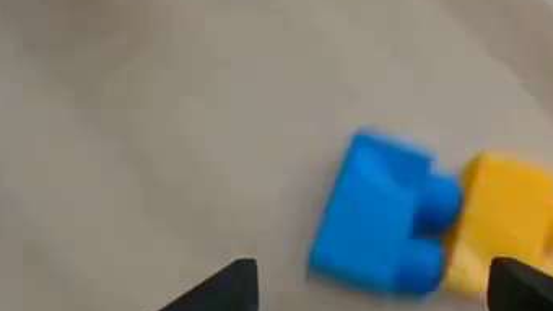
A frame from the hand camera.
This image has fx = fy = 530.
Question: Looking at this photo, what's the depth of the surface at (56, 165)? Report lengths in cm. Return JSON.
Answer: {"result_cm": 27.5}

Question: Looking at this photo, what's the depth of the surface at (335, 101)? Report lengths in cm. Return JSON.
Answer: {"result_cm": 27.8}

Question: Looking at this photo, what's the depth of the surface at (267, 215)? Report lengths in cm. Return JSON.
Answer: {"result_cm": 26.2}

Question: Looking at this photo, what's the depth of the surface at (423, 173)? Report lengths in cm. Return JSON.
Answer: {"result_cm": 23.1}

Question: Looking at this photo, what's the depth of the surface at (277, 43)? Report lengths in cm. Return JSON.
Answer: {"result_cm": 28.9}

